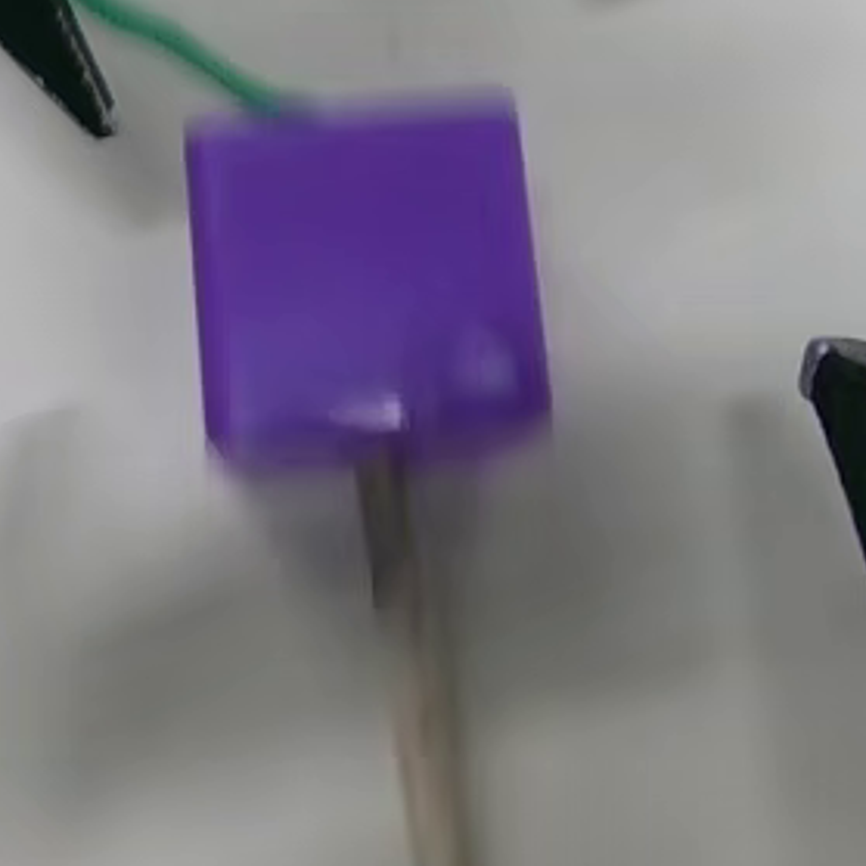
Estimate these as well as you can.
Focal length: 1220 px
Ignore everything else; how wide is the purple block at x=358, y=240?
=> My estimate is 2.7cm.
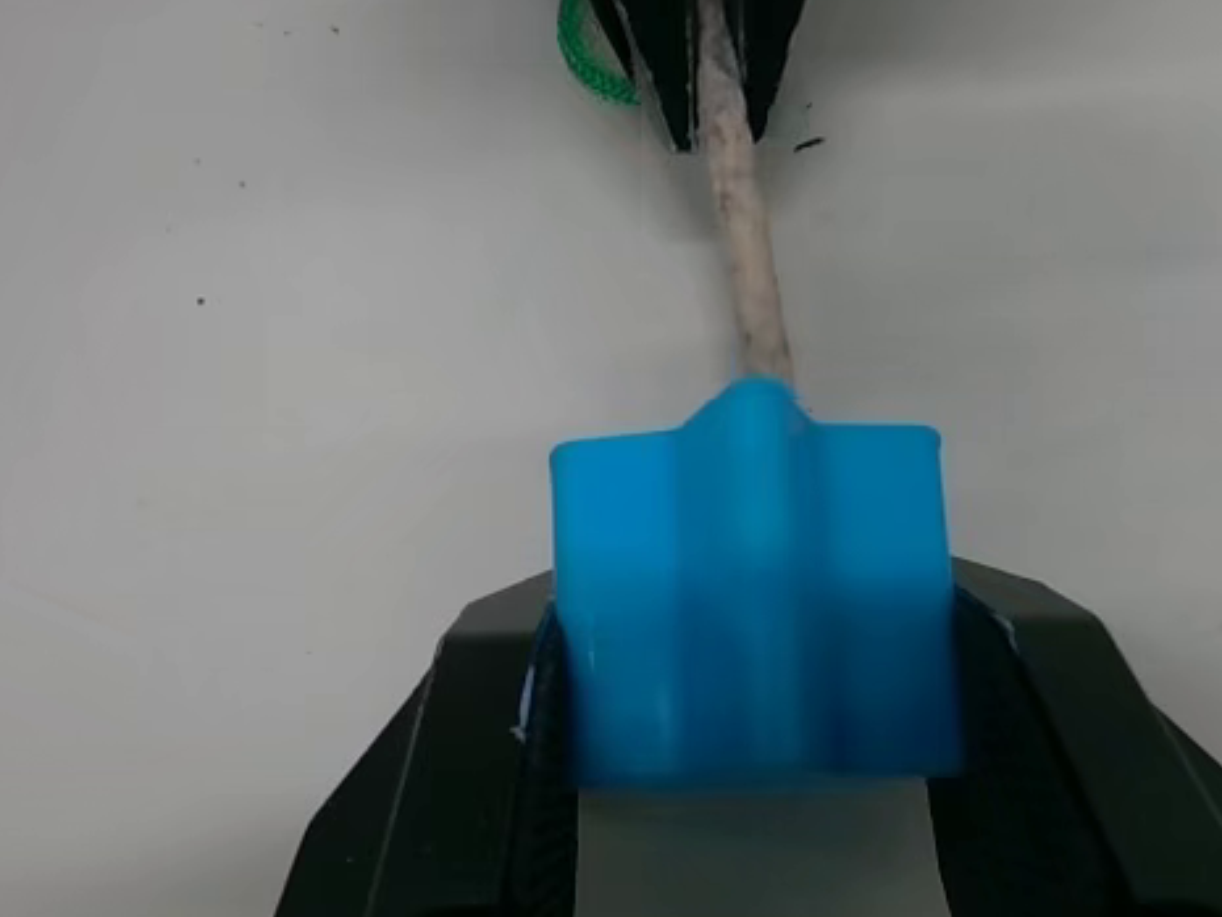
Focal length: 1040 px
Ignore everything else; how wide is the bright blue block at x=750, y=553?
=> My estimate is 3.1cm.
